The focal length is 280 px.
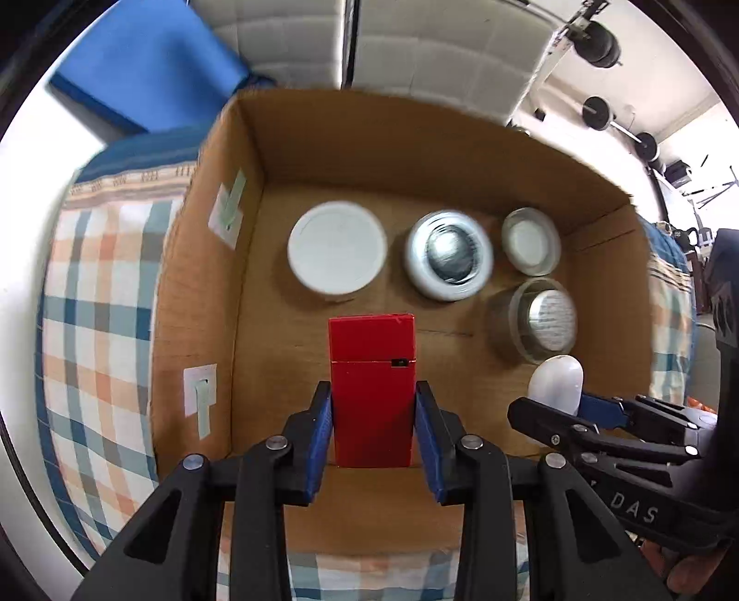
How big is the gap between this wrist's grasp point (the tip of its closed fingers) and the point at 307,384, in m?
0.09

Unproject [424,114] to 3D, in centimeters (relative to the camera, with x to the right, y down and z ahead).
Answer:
(3.1, -11.7, 13.4)

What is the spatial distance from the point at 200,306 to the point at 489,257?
20.4 centimetres

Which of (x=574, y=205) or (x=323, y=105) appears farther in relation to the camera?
(x=574, y=205)

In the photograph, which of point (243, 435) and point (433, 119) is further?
point (243, 435)

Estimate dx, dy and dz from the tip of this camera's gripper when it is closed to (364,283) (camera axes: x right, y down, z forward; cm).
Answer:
(-0.4, -5.4, 4.5)

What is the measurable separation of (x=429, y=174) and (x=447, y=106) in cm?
6.7

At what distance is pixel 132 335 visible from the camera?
0.19 metres

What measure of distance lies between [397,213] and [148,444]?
1.008ft

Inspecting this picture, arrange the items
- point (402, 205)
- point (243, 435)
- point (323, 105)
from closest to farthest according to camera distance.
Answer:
point (323, 105)
point (243, 435)
point (402, 205)

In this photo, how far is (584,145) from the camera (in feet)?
3.81

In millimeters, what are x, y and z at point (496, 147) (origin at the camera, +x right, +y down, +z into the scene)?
(83, -110, 150)

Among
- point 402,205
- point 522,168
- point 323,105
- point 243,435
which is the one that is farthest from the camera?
point 402,205

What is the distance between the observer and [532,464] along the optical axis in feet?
0.21

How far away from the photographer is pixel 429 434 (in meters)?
0.08

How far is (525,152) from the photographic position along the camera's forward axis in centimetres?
14.8

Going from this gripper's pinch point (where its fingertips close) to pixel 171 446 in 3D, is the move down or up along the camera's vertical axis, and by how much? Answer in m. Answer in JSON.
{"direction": "down", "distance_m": 0.032}

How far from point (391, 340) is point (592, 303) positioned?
0.747 feet

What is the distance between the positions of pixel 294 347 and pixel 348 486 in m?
0.11

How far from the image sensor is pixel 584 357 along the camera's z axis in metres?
0.21

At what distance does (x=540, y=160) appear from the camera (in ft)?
0.49

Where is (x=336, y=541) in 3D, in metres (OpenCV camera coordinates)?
(-0.017, 0.112, 0.106)

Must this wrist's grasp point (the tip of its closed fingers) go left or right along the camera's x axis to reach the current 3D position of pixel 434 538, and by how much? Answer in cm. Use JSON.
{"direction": "right", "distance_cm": 3.4}

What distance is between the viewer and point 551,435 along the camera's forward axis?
9.8cm

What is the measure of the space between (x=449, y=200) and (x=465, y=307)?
91mm

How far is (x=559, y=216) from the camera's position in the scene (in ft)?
0.69

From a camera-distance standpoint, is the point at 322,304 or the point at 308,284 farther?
the point at 322,304
